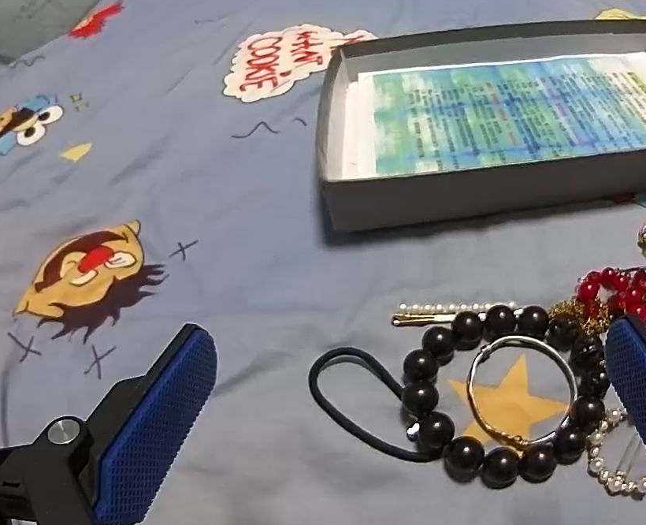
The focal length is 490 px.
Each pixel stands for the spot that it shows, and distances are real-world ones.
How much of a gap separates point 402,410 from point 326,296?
74mm

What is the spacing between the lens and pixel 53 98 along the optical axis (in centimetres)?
46.3

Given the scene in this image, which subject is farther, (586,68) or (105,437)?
(586,68)

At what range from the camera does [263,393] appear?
0.679ft

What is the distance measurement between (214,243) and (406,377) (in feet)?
0.483

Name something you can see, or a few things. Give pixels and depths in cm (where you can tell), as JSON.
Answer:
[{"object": "pearl clip", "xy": [452, 310], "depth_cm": 21.8}, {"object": "shallow grey box", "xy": [539, 191], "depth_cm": 23.8}, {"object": "big black bead bracelet", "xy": [495, 447]}, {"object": "silver bangle", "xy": [521, 396]}, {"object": "black hair tie", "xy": [346, 400]}]

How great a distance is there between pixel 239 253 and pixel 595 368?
0.196m

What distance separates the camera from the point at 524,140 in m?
0.294

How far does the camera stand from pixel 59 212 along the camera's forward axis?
333 millimetres

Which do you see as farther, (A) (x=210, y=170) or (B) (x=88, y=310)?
(A) (x=210, y=170)

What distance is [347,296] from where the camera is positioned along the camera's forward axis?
0.794ft

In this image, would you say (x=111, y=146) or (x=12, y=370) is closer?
(x=12, y=370)

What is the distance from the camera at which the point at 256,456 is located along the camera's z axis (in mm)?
190

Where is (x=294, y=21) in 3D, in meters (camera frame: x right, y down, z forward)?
(-0.041, -0.269, 0.503)

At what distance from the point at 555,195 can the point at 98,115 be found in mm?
403

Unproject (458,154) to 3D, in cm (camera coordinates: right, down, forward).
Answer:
(8.7, -6.9, 29.7)

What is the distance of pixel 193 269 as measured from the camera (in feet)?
0.904

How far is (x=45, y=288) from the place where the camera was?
27.3 centimetres
